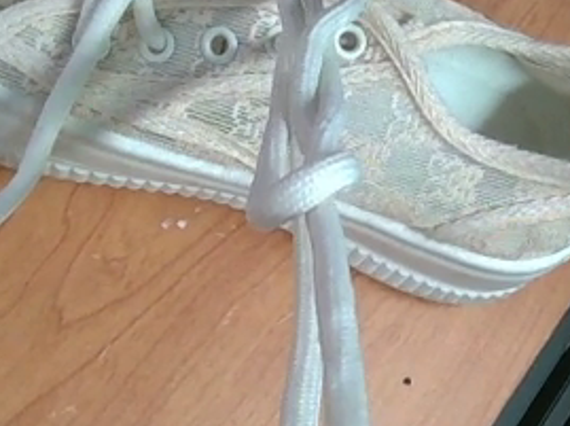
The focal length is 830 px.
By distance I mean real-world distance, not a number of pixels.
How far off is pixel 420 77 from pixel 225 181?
58 mm

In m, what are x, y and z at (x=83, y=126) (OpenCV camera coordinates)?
(-0.048, -0.021, 0.208)

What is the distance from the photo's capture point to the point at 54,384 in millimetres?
237

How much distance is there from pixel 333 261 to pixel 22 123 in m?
0.125

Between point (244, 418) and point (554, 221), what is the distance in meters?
0.109

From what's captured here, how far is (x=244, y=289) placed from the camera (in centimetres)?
25.9

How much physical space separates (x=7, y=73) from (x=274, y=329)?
109 mm

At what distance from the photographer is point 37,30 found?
0.201 m

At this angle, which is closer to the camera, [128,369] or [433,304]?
[128,369]

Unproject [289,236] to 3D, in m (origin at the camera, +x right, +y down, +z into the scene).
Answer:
(0.002, 0.008, 0.266)

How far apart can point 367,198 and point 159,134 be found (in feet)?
0.183

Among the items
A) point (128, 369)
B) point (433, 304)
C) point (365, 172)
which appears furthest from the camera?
point (433, 304)

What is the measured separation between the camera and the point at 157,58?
0.673 ft

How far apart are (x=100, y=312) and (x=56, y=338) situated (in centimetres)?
1.4

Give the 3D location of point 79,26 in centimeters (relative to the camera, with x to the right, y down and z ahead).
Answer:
(-4.8, -4.4, 20.2)

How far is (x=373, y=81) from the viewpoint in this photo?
0.672 ft

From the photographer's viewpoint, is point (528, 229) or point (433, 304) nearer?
point (528, 229)

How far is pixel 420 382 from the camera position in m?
0.271

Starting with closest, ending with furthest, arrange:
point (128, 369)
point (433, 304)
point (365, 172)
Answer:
point (365, 172), point (128, 369), point (433, 304)

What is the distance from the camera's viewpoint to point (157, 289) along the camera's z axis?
251mm

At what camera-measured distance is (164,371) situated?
0.247 metres

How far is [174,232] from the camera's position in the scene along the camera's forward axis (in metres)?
0.255
